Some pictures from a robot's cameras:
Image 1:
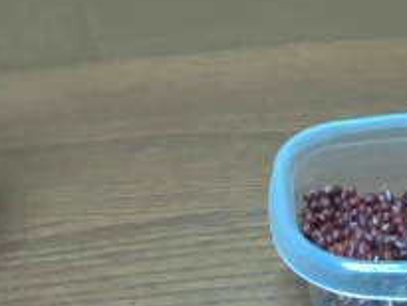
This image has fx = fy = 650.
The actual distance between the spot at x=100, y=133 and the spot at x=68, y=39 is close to 0.160 m.
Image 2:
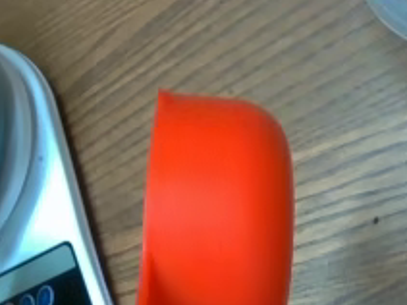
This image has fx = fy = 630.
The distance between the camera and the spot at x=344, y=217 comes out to 0.296 m.
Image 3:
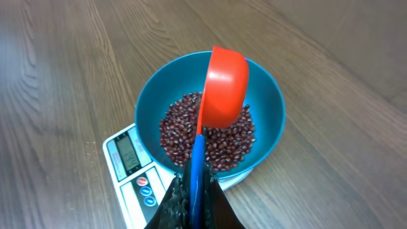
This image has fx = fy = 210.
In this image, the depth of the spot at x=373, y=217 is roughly 0.252 m.
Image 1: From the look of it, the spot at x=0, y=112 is 0.572 m from the camera.
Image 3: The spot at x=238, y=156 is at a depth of 0.252 m.
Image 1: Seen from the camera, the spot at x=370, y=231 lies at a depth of 0.325 m.
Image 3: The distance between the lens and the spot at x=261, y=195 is 0.275 m.
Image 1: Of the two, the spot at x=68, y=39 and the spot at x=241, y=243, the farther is the spot at x=68, y=39.
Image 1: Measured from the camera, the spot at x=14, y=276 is 0.390 m away.
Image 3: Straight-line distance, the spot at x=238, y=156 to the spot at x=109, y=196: 0.190 m.
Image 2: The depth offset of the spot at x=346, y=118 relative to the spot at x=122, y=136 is -0.054 m.
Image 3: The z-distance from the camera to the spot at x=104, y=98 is 0.379 m.
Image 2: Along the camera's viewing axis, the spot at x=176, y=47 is 0.360 m out.
